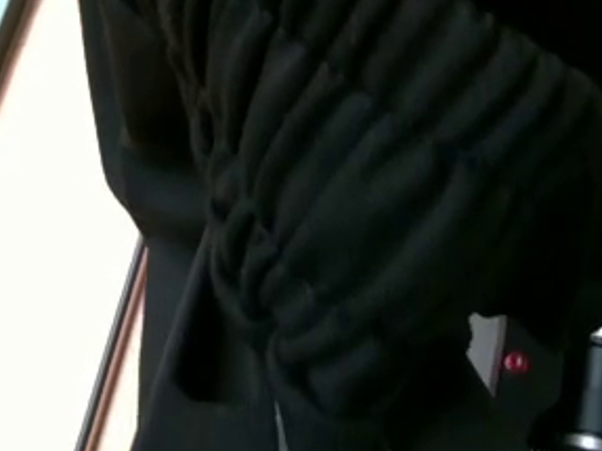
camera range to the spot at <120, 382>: 1.2 m
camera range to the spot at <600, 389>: 0.9 m
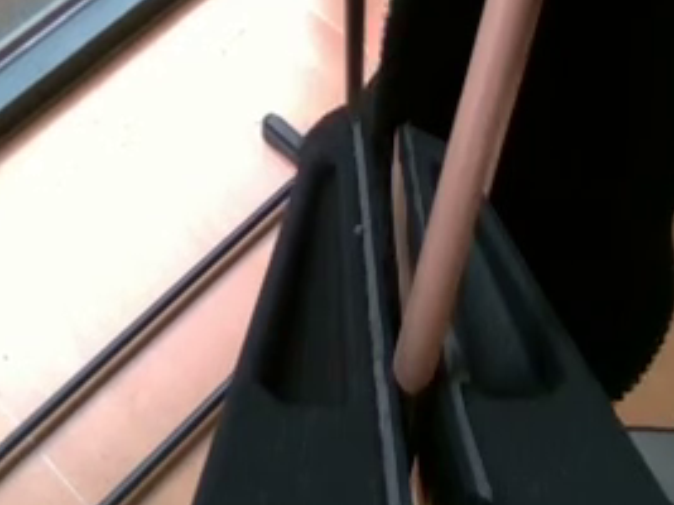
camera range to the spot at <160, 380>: 1.2 m
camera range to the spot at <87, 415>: 1.1 m
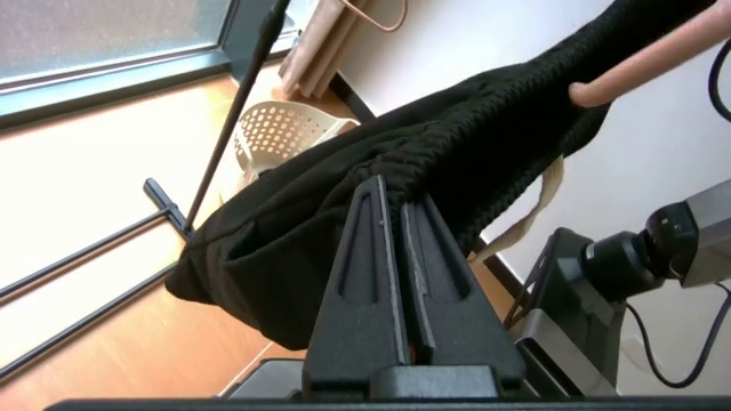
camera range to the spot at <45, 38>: 1.0 m
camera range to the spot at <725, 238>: 0.4 m
